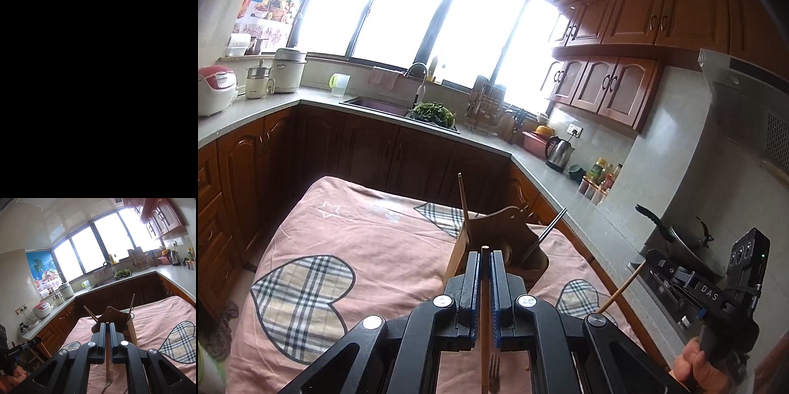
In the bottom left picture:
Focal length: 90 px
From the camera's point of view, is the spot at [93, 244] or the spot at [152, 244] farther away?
the spot at [93, 244]
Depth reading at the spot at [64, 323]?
~1.31 metres
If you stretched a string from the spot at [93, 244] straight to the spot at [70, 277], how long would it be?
~1.08 metres
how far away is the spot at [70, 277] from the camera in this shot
~2.47 metres
